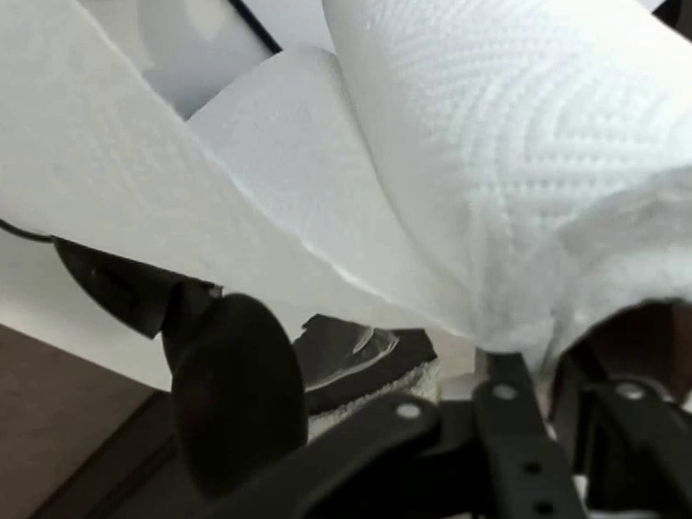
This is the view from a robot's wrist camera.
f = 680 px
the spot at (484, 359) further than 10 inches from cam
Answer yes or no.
No
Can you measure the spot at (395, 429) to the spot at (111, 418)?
1823 millimetres
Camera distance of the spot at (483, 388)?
127 millimetres
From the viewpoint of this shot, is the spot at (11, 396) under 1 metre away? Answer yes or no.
No
